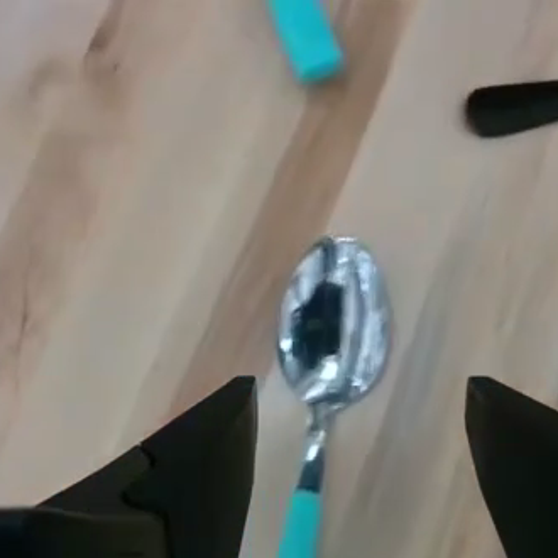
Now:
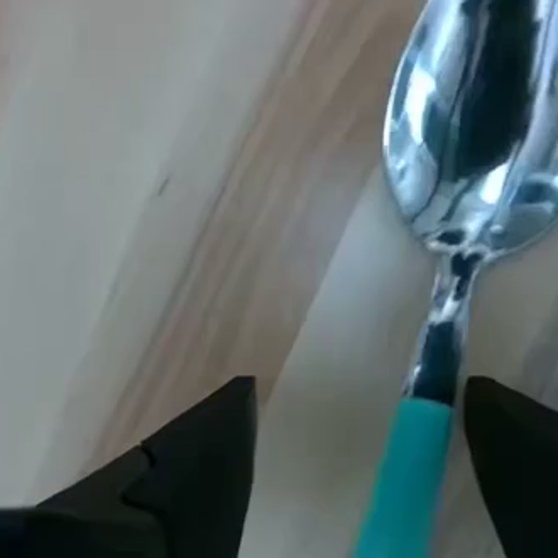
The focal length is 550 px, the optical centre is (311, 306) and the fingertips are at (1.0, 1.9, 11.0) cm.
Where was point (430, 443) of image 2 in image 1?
[310, 517]
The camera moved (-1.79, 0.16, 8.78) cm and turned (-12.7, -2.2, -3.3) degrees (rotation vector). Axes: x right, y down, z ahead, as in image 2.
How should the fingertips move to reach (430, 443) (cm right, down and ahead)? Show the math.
Same point in image 1: (310, 517)
Lens distortion: small
Without the rotation = (310, 517) rotated by (12.7, 2.2, 3.3) degrees = (323, 386)
Parallax in x = 323 - 430 = -107 px
Pixels from centre = 323 - 311 = 12 px
Depth = (focal length * move right - pixels from centre * move ahead) / parallax = (550 * (-1.79) - 12 * 8.78) / (-107) = (-984.5 - 105.36) / (-107) = -1089.86 / (-107) = 10.2 cm
Right of the camera = (x - centre x) * depth / focal length = (430 - 311) * 10.2 / 550 = 2.2 cm
Down from the camera = (y - centre y) * depth / focal length = (443 - 306) * 10.2 / 550 = 2.5 cm
From the fingertips = (right, down, depth) - fingertips = (2.2, 2.5, 10.2) - (1.0, 1.9, 11.0) = (1.2, 0.6, -0.8) cm
Between the fingers? yes
